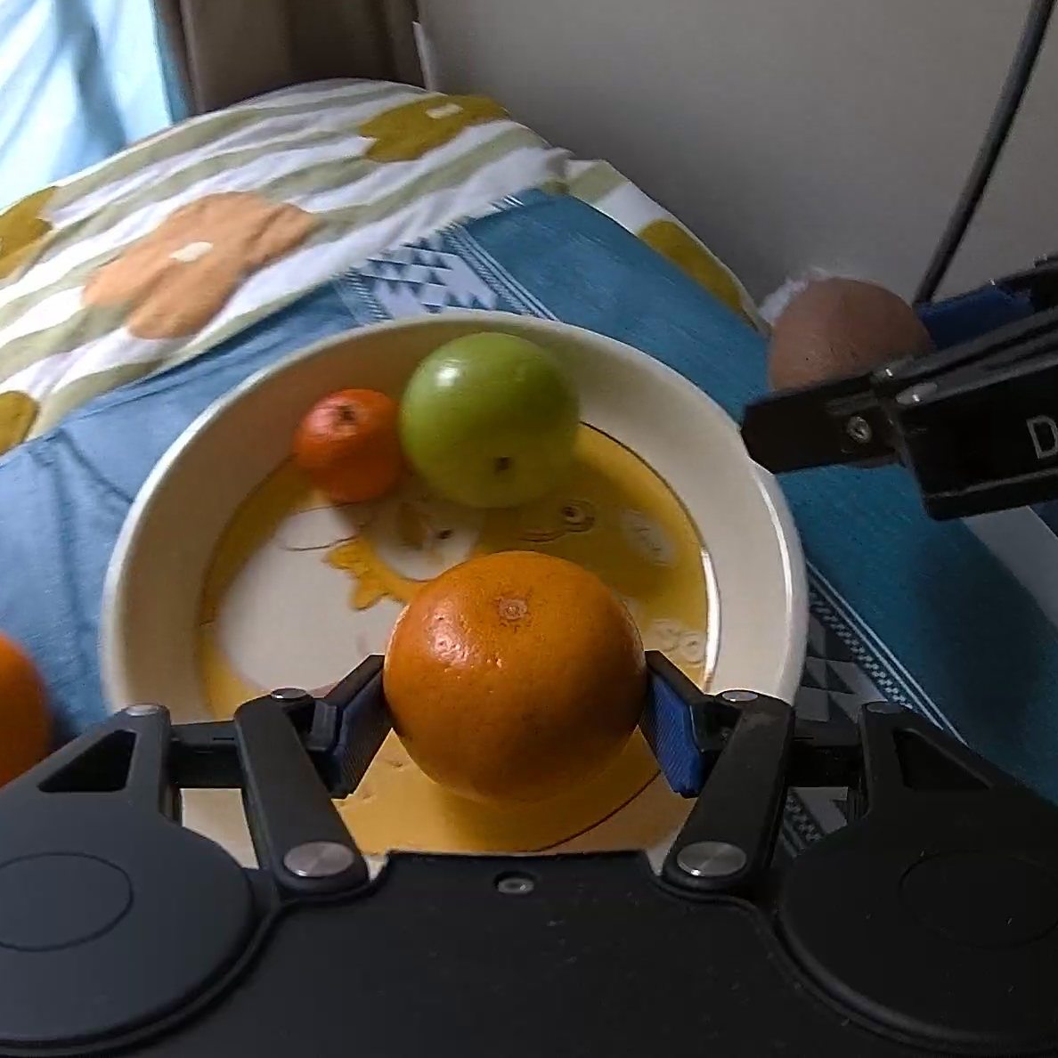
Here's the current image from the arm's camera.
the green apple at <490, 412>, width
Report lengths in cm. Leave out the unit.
5.3
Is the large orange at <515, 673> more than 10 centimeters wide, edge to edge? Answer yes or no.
No.
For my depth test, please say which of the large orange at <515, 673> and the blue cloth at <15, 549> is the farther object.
blue cloth
